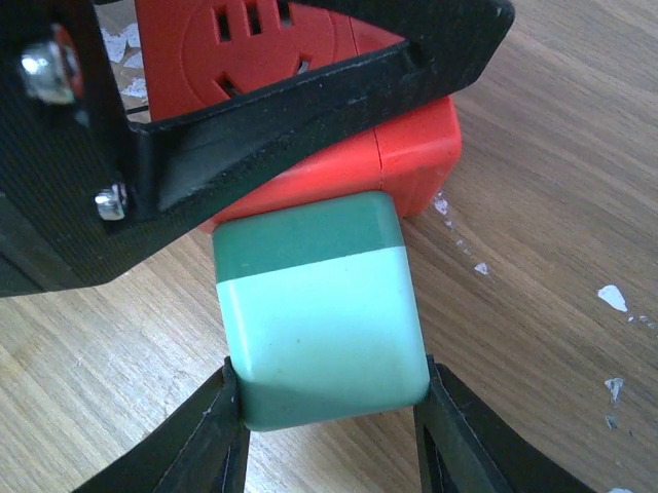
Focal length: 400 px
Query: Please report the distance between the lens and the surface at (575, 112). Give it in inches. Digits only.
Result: 5
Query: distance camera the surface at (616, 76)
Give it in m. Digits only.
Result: 0.13
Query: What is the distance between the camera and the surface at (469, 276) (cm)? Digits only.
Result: 13
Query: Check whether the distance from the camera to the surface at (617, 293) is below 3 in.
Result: No.
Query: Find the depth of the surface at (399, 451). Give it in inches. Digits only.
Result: 5
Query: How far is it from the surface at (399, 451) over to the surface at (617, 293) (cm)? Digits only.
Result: 8
